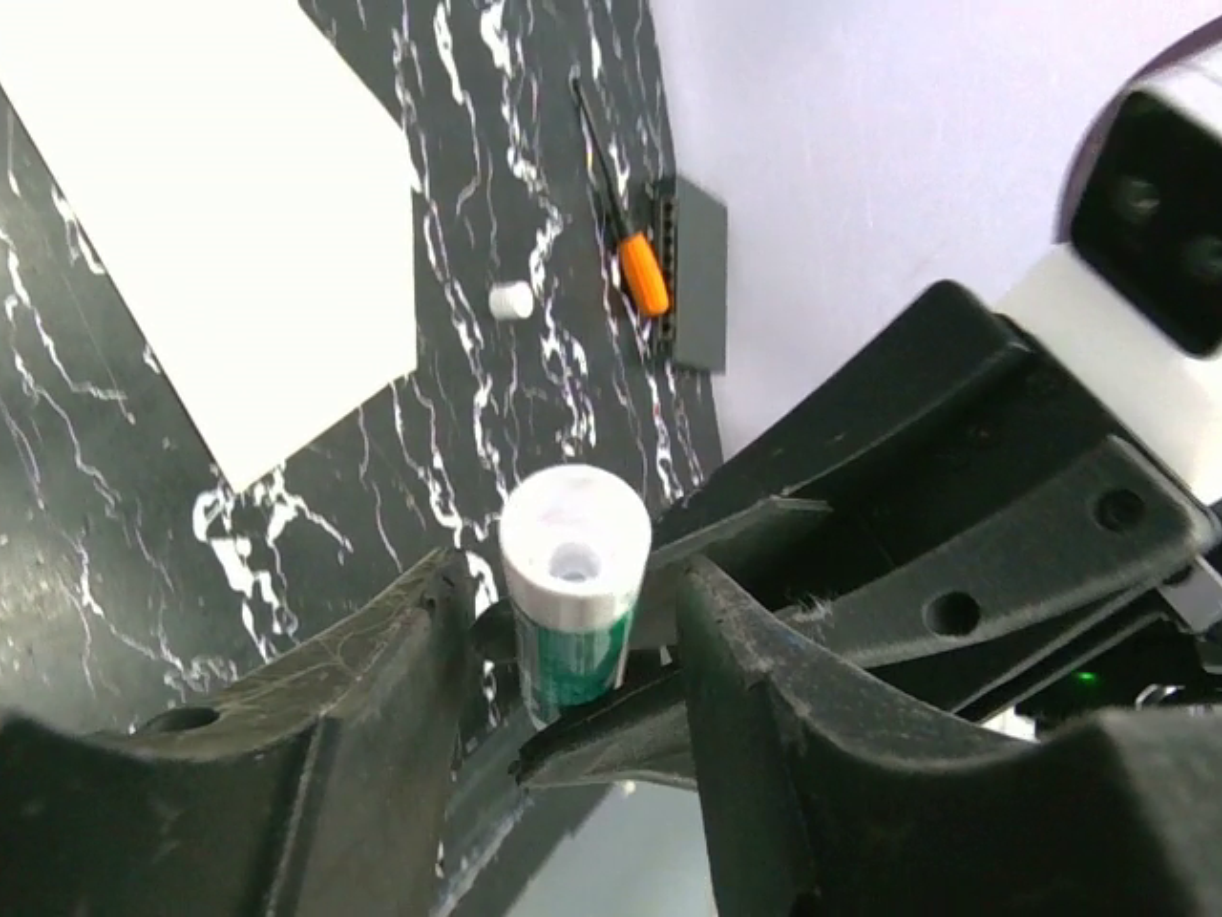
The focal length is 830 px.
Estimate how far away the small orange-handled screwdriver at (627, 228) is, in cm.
62.2
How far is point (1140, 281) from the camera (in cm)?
15.6
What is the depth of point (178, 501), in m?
0.352
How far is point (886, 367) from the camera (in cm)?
16.7
